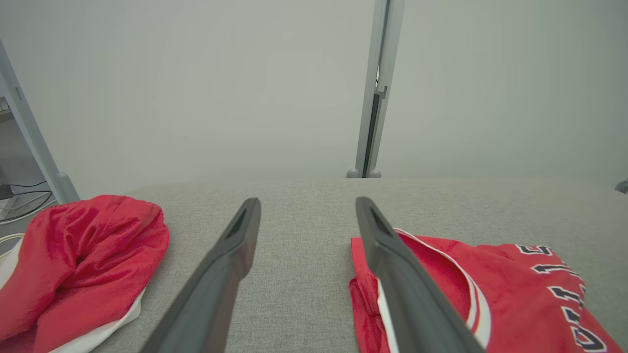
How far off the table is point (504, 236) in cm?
It's 0.0 centimeters up.
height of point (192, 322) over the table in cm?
It's 15.4 centimeters up.
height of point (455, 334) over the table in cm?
It's 15.5 centimeters up.
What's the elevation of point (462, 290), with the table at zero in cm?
Its height is 2.8 centimeters.
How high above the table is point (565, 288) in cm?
It's 4.1 centimeters up.
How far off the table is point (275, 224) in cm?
Its height is 0.0 centimeters.
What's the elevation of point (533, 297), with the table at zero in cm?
Its height is 3.9 centimeters.
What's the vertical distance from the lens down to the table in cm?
The camera is at 20.9 centimeters.
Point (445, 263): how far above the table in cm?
It's 3.3 centimeters up.
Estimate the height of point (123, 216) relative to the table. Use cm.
It's 6.8 centimeters up.
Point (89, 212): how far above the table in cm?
It's 7.7 centimeters up.
